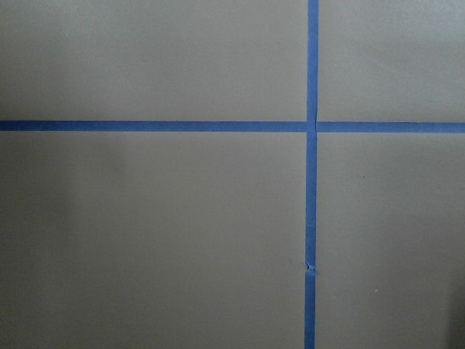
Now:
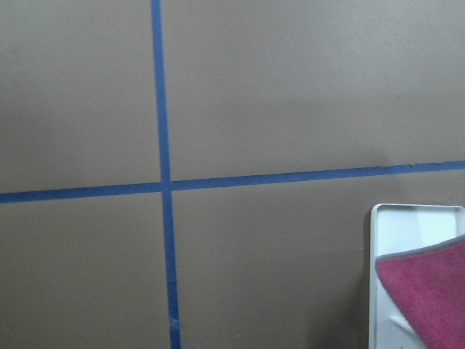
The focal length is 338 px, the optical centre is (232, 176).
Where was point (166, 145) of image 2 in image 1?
[315, 82]
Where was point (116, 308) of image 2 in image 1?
[253, 248]
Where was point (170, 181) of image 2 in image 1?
[317, 121]
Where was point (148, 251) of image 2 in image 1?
[289, 193]
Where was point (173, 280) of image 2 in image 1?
[312, 225]
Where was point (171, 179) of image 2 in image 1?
[319, 119]
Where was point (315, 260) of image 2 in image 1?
out of view
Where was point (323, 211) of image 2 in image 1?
out of view
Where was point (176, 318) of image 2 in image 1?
[313, 264]
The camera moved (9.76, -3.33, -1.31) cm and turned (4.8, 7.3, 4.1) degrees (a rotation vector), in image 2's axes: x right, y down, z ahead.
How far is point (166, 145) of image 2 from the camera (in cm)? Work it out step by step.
Same point in image 1: (315, 82)
Lens distortion: small
With the camera's turn undone = (315, 82) rotated by (-4.8, -7.3, -4.1) degrees = (264, 110)
Parallax in x = 264 - 166 = 98 px
Pixels from centre = 264 - 232 = 32 px
Depth = (focal length × move right - pixels from centre × move ahead) / parallax = (338 × 9.76 - 32 × (-1.31)) / 98 = (3298.88 - (-41.92)) / 98 = 3340.8 / 98 = 34.1 cm
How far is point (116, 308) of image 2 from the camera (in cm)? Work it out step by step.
Same point in image 1: (253, 248)
Lens distortion: small
With the camera's turn undone = (253, 248) rotated by (-4.8, -7.3, -4.1) degrees = (216, 278)
Parallax in x = 216 - 116 = 100 px
Pixels from centre = 216 - 232 = -16 px
Depth = (focal length × move right - pixels from centre × move ahead) / parallax = (338 × 9.76 - (-16) × (-1.31)) / 100 = (3298.88 - 20.96) / 100 = 3277.92 / 100 = 32.8 cm
